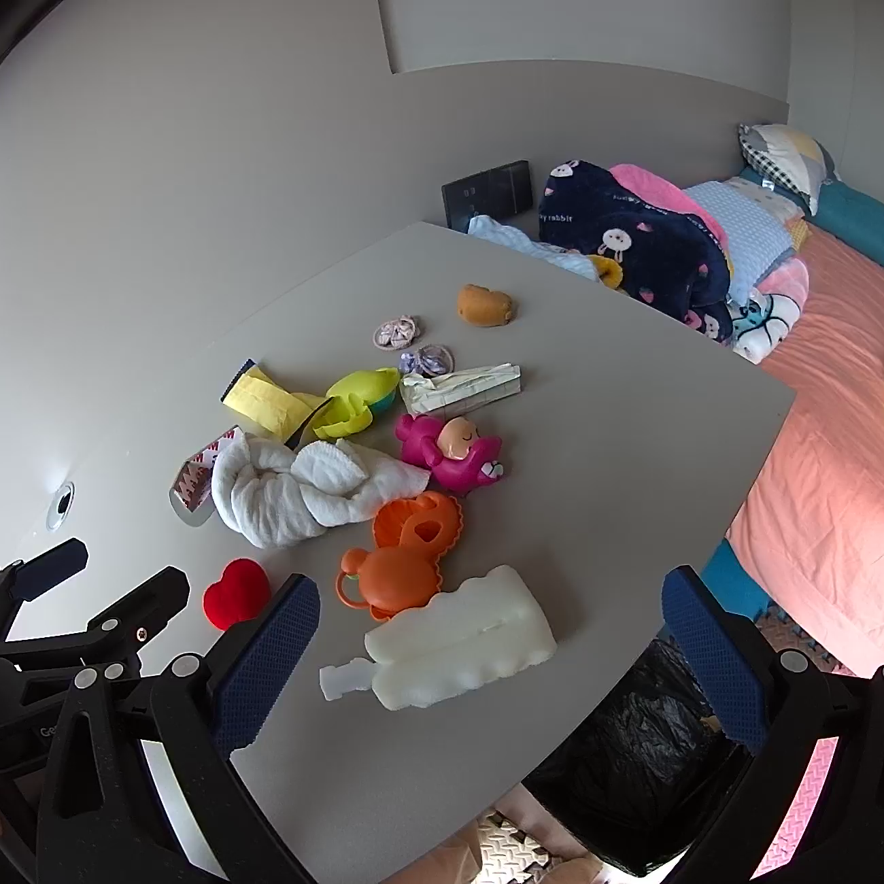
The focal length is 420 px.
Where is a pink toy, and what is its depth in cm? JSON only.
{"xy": [461, 458], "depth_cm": 22.6}
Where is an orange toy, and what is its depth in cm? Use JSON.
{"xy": [415, 532], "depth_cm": 21.0}
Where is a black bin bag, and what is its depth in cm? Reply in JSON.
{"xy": [638, 780], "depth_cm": 62.4}
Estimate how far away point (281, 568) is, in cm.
22.9
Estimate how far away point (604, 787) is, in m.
0.62
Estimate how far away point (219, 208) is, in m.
0.31
